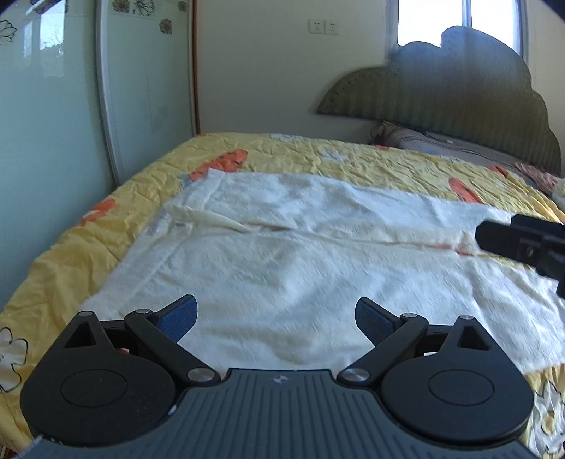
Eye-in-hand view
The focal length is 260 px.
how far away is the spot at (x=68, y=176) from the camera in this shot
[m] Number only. 0.640
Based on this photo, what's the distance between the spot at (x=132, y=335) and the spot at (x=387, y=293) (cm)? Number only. 25.3
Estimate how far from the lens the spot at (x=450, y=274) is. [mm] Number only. 291
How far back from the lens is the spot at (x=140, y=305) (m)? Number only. 0.228
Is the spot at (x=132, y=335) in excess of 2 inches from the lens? Yes
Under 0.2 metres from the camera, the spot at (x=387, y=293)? No
